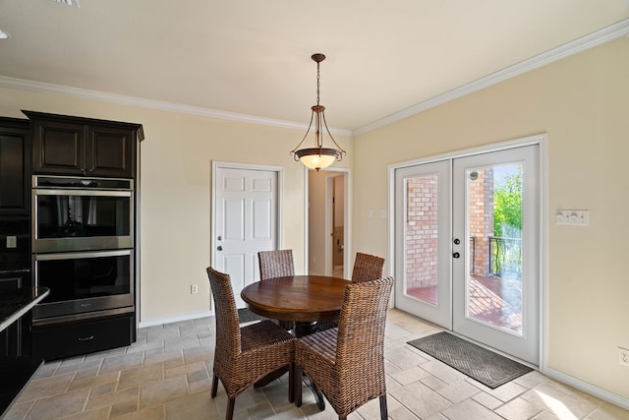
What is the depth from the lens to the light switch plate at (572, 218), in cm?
238.7
